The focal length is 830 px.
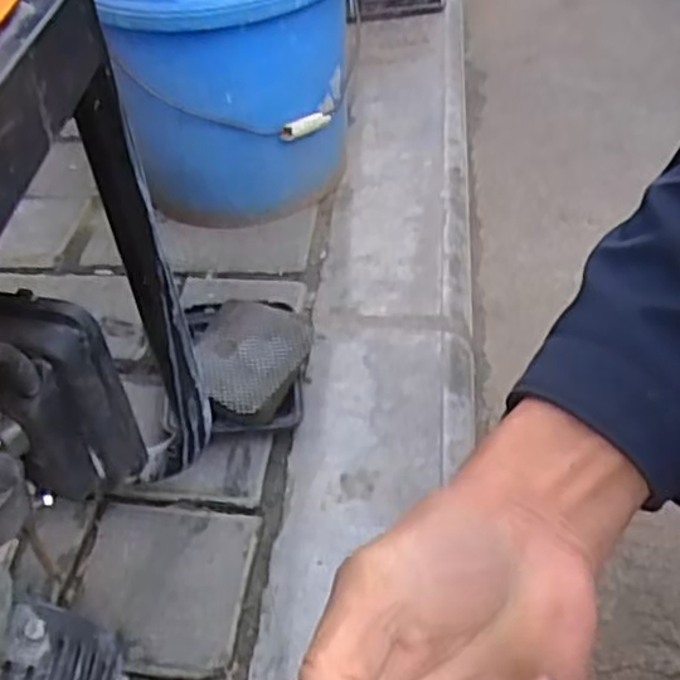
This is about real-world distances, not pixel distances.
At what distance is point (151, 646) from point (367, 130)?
63.3 cm

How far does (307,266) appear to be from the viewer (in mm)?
797

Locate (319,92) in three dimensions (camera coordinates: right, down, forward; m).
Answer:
(-0.020, -0.234, 0.774)

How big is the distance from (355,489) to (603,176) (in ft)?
2.53

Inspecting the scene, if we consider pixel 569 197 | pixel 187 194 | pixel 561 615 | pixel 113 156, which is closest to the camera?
pixel 561 615

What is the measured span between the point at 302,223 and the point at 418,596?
0.60 m

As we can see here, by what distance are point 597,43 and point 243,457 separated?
112.9 cm

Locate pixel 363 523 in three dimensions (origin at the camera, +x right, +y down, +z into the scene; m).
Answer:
(0.016, 0.129, 0.593)

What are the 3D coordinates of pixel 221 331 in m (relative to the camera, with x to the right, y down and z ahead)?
(-0.096, -0.007, 0.667)

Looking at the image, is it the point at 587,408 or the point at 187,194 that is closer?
the point at 587,408

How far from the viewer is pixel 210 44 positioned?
0.69m

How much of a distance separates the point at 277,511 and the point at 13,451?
0.26 metres

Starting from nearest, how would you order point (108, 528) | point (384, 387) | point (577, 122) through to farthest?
point (108, 528) → point (384, 387) → point (577, 122)

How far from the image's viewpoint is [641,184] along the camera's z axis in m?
1.20

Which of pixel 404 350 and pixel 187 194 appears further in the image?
pixel 187 194

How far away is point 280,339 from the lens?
66.5 centimetres

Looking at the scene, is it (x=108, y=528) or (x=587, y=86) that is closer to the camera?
(x=108, y=528)

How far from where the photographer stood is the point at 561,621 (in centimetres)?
29.4

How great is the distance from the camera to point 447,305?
0.74m

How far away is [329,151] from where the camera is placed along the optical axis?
0.83 m

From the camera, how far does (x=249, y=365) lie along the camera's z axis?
646mm

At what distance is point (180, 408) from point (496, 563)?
29.4 cm

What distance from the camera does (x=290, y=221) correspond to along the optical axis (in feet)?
2.77
